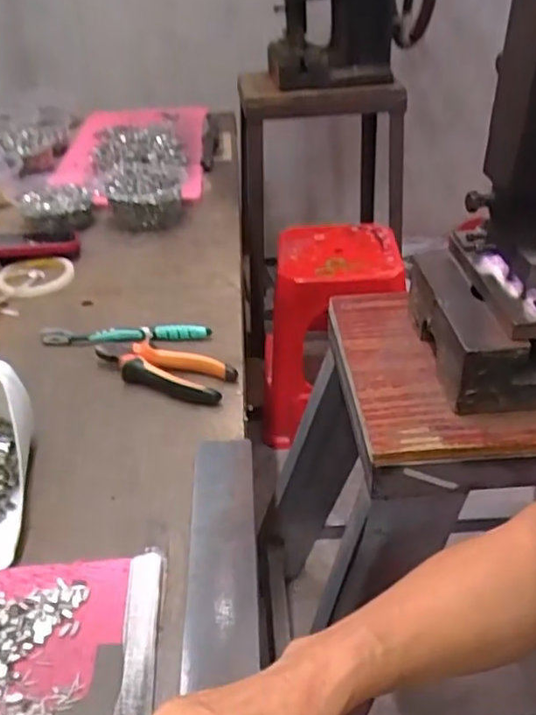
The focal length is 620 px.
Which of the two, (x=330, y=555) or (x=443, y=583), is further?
(x=330, y=555)

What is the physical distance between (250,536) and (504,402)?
306 mm

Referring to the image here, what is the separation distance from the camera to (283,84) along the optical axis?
1.639 m

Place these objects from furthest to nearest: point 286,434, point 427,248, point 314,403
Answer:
point 427,248, point 286,434, point 314,403

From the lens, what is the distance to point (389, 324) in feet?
2.519

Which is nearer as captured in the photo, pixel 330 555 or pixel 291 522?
pixel 291 522

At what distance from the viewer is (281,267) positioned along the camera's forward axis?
1432 millimetres

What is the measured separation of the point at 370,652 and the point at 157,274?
578 millimetres

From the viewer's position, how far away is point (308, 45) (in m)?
1.641

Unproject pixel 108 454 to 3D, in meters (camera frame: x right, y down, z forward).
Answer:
(-0.143, 0.087, 0.556)

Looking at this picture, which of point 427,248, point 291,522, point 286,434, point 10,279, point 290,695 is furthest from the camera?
point 427,248

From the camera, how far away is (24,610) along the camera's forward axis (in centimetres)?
40.6

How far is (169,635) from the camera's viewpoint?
40.6 centimetres

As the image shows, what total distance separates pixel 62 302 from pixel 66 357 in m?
0.131

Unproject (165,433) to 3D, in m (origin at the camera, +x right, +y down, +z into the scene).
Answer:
(-0.094, 0.070, 0.570)

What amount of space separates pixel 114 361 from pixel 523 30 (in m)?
0.482

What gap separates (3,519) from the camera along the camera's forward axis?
1.560ft

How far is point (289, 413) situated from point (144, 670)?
3.736ft

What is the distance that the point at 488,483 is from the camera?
0.613 m

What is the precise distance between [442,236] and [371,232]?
33.77 inches

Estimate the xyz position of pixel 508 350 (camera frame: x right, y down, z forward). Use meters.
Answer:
(0.228, -0.007, 0.584)

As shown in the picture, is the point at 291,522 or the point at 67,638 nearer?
the point at 67,638

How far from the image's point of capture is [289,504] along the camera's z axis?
103.3 cm
